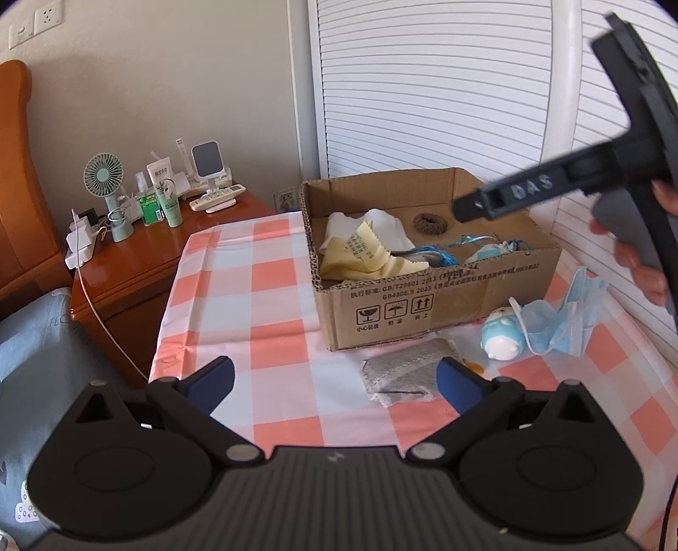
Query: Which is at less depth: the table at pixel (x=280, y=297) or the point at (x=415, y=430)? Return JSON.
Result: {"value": "point at (x=415, y=430)"}
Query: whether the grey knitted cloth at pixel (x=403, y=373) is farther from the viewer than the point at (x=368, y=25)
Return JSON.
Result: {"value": false}
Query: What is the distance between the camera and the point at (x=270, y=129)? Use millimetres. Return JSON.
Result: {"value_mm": 922}
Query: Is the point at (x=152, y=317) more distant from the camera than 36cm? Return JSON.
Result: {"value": true}
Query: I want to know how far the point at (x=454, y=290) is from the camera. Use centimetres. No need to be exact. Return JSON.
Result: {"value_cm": 26}
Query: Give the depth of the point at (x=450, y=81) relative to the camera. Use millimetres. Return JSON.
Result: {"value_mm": 519}
